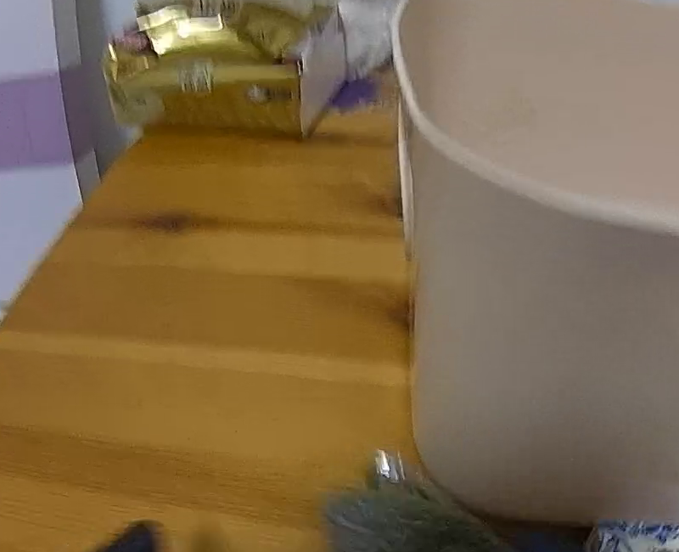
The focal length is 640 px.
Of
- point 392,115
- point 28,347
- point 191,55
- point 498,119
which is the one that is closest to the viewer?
point 28,347

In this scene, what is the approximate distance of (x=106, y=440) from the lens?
20.6 cm

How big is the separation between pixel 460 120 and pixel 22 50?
415 millimetres

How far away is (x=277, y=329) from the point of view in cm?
24.8

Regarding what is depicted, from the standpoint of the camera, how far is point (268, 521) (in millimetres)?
181

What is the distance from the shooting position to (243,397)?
0.221m

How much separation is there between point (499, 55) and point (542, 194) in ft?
0.618

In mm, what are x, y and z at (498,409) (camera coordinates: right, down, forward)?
(36, 30, 139)

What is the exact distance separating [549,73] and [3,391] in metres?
0.269

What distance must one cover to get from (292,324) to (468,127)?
12.3cm

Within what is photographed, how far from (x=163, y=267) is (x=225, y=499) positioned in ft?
0.416

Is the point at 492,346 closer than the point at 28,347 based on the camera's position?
Yes

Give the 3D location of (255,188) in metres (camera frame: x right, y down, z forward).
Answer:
(-0.044, -0.047, 0.333)

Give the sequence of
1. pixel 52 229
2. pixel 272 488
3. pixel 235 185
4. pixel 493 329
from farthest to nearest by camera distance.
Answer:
pixel 52 229 → pixel 235 185 → pixel 272 488 → pixel 493 329

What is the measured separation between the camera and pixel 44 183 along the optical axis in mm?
555

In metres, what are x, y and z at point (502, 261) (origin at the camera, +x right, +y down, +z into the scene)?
(0.030, -0.003, 0.113)

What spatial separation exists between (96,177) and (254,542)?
0.494m

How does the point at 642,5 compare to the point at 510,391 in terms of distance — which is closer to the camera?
the point at 510,391

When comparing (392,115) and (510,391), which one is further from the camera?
(392,115)

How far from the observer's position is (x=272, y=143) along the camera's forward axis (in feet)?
1.226

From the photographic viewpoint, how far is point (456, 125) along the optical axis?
0.930 ft

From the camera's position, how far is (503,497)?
160mm

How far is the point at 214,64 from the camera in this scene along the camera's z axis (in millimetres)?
366
